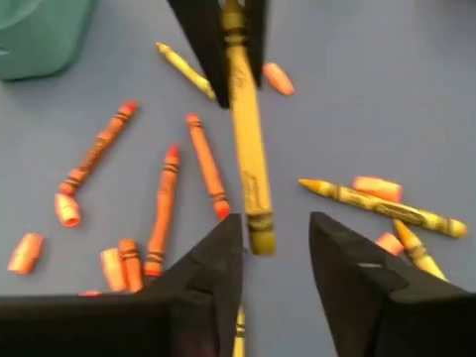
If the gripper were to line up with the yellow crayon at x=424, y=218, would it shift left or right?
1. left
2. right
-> 2
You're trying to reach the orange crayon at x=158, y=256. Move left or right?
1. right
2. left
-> 2
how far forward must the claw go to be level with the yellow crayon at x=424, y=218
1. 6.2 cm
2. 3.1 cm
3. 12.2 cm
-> 1
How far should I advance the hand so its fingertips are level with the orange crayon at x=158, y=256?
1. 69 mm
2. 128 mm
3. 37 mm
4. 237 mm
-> 1
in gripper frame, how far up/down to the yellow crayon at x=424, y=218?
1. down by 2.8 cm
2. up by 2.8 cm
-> 1
